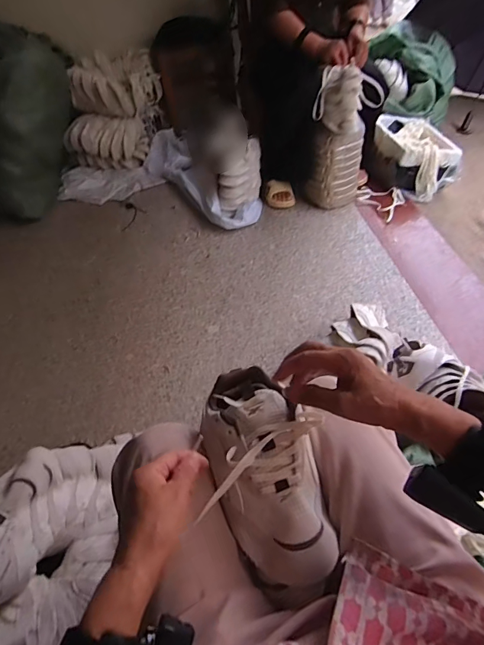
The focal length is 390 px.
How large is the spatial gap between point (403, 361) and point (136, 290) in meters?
0.832

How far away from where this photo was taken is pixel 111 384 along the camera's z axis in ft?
3.403

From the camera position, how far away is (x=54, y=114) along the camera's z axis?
1.547 meters

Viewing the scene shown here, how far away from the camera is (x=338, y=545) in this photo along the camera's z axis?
1.370ft

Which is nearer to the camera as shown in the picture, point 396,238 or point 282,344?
point 282,344

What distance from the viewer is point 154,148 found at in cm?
175.3

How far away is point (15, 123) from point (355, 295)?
134.2cm

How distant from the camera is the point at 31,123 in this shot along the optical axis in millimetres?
1461

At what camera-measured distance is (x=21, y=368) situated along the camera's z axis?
107.1 cm

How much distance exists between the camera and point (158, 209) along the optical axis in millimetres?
1548

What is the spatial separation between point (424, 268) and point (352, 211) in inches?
14.35

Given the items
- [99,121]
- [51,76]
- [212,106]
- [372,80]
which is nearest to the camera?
[372,80]

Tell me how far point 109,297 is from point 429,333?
0.971 metres

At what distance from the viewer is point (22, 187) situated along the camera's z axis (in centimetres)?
148.2

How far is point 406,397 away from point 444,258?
1092mm

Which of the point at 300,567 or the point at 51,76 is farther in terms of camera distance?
the point at 51,76

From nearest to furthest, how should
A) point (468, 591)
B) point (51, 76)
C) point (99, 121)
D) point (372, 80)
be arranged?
point (468, 591) → point (372, 80) → point (51, 76) → point (99, 121)

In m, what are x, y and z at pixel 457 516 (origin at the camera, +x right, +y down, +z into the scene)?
(0.190, 0.172, 0.344)

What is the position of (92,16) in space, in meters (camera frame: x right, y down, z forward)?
(-0.717, -1.463, 1.863)

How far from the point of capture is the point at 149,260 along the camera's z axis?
1.361m

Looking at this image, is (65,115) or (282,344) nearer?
(282,344)

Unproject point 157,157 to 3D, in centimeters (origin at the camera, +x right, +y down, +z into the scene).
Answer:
(-37.8, -74.2, 175.0)

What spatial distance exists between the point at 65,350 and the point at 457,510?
103.8cm
